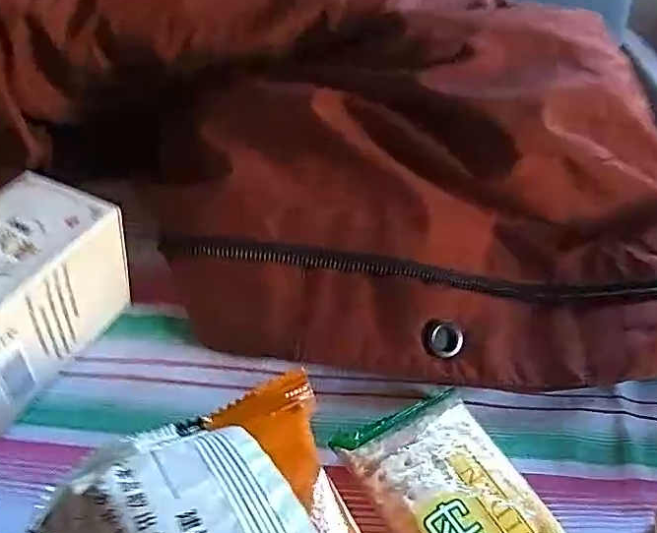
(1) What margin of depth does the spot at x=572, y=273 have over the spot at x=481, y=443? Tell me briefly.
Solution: Depth difference is 2.0 inches.
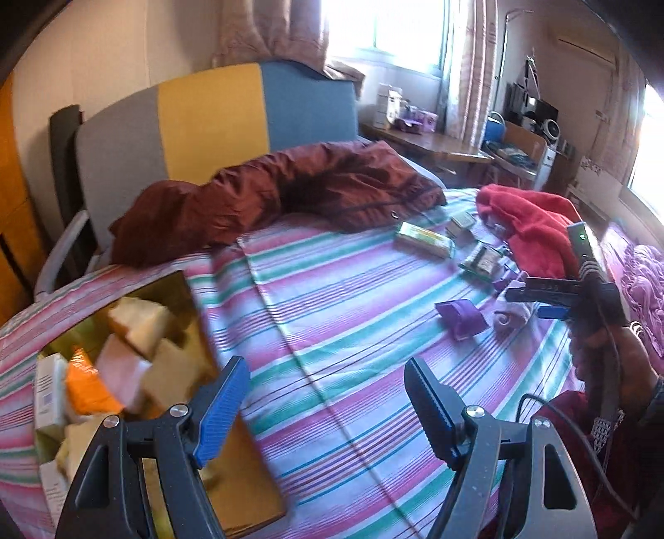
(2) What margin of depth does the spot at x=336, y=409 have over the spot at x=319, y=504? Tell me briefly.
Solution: Depth difference is 2.5 inches.
